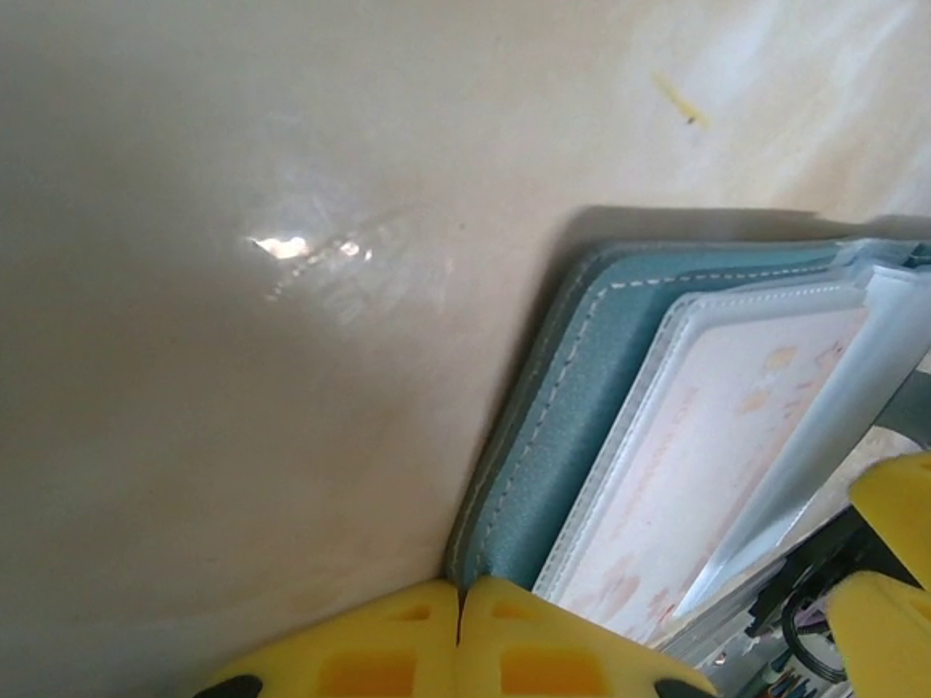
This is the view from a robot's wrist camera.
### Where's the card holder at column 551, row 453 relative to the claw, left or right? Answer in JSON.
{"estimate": "right"}

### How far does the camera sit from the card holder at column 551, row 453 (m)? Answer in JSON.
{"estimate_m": 0.077}

